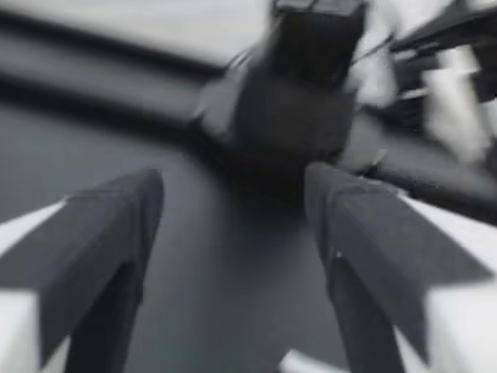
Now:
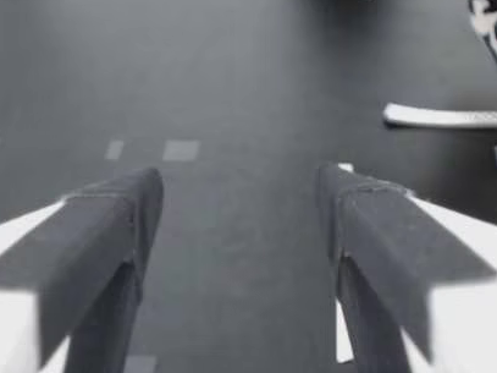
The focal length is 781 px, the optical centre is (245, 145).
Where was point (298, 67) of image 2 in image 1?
[205, 301]
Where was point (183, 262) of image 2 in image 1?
out of view
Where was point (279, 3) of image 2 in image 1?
[199, 230]
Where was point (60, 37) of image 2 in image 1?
out of view
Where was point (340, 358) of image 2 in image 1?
out of view
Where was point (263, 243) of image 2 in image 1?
out of view
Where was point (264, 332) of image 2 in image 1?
out of view
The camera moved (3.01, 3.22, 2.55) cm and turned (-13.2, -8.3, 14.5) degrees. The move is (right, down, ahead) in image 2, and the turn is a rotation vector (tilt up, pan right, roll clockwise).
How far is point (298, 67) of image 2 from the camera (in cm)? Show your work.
Match in image 1: (205, 301)
Lens distortion: small
With the camera's turn undone = (205, 301) rotated by (13.2, 8.3, -14.5) degrees = (335, 112)
Shift in y = 112 - 67 = 45 px
Pixels from centre = 112 - 145 = -33 px
Depth = (focal length * move down - pixels from centre * move ahead) / shift = (781 * 3.22 - (-33) * 2.55) / 45 = (2514.82 - (-84.15)) / 45 = 2598.97 / 45 = 57.8 cm
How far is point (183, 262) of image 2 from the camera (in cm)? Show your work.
Match in image 1: out of view, so can't triangulate
Depth: about 45.3 cm
